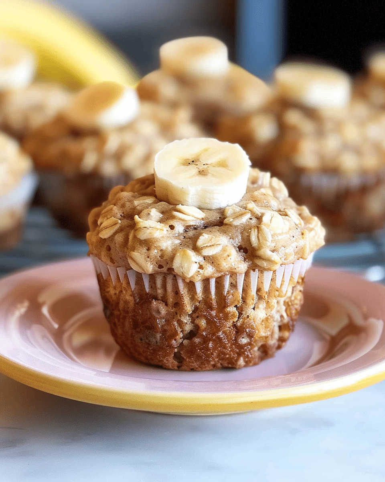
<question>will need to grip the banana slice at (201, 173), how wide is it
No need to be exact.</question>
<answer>~3 centimeters.</answer>
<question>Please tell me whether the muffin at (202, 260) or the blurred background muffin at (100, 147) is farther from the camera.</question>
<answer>The blurred background muffin.</answer>
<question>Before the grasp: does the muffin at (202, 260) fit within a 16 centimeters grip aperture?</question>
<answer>Yes.</answer>
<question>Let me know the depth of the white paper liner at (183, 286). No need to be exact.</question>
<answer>~33 centimeters.</answer>
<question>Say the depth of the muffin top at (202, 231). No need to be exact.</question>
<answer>~32 centimeters.</answer>
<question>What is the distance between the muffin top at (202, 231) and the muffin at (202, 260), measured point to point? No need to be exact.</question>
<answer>~1 centimeter.</answer>
